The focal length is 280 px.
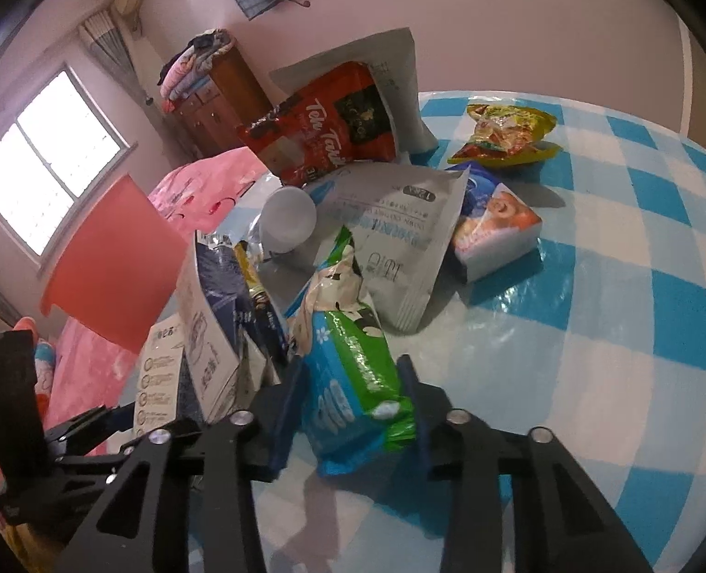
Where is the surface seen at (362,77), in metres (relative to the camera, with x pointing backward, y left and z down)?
(-0.154, -0.006, -0.141)

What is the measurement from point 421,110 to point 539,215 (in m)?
0.231

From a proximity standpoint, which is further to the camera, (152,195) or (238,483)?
(152,195)

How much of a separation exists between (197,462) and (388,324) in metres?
0.129

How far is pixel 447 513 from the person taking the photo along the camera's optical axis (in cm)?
9.5

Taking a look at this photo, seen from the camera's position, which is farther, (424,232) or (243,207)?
(243,207)

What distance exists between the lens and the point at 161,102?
5.524ft

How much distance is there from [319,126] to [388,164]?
0.058m

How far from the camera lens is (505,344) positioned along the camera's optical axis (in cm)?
13.3

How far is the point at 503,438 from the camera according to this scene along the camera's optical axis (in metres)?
0.067

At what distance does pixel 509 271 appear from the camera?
0.153 m

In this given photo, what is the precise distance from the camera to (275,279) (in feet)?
0.729

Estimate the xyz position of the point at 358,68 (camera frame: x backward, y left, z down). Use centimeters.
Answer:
(-14.9, -0.3, -14.6)

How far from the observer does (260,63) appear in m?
1.408

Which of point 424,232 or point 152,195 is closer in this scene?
point 424,232

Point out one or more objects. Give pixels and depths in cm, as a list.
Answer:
- grey paper bag [397, 232]: 17.1 cm
- blue-green snack bag [353, 379]: 9.9 cm
- yellow wrapper [505, 131]: 18.2 cm
- tissue pack [494, 232]: 14.2 cm
- red snack bag [324, 124]: 18.0 cm
- white plastic cup [288, 217]: 18.2 cm

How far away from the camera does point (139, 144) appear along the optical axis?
6.060 feet

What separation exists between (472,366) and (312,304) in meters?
0.087
